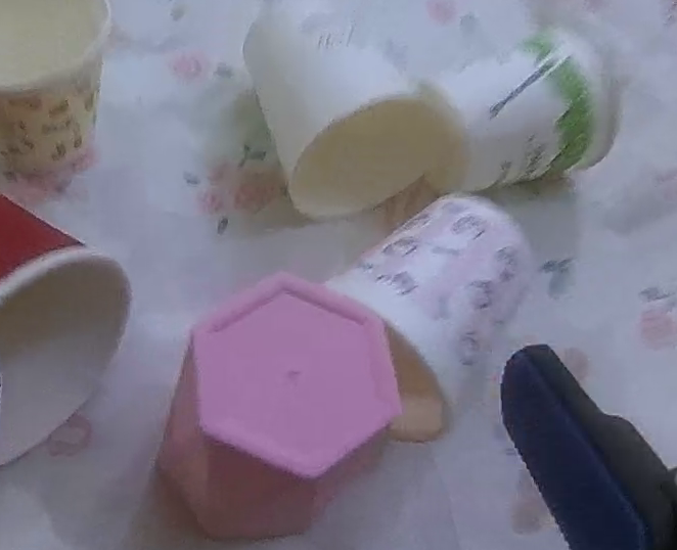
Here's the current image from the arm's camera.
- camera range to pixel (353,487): 0.226 m
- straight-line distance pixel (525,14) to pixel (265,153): 0.206 m
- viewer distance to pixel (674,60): 0.357 m
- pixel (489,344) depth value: 0.214 m
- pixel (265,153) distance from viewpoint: 0.282 m
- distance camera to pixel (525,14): 0.365 m
